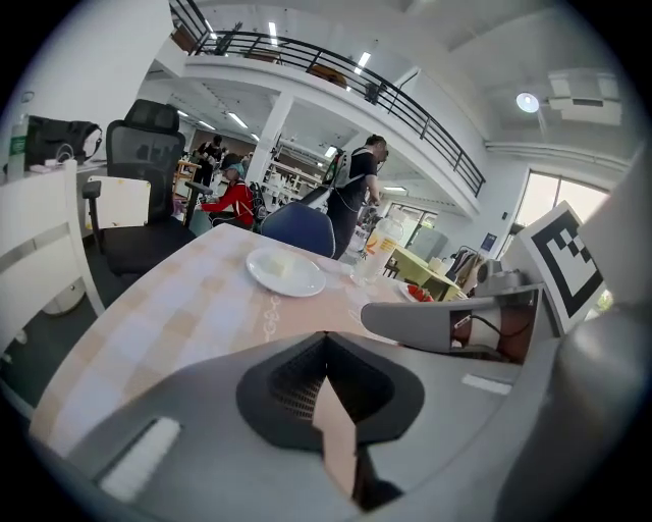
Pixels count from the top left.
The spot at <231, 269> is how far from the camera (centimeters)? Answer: About 21.8 cm.
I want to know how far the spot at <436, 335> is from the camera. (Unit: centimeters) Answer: About 7.3 cm.
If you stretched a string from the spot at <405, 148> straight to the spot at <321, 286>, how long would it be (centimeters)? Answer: About 338.1 cm.
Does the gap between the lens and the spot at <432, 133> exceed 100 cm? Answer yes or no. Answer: Yes.
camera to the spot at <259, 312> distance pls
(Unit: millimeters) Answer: About 175 mm.
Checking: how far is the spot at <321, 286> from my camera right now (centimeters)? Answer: About 27.4 cm.
